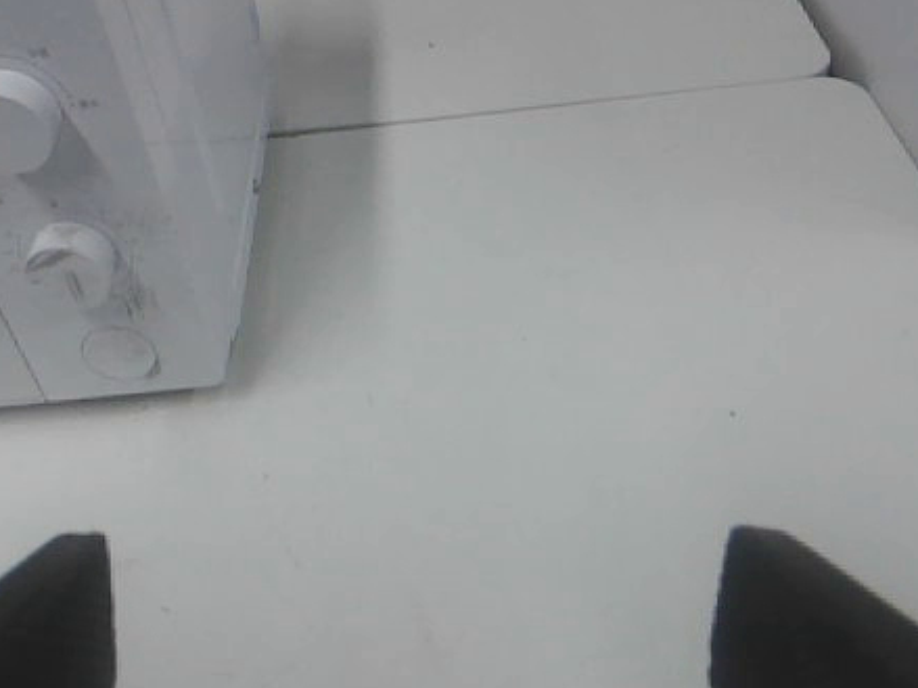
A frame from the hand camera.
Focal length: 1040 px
If the camera image were mistakenly flipped horizontally, would the round button at pixel x=116, y=352 appear to the right or left of the gripper?
Answer: Right
If the microwave at pixel x=5, y=70 must end up exactly halfway across the photo, which way does it travel, left or right?
Answer: Right
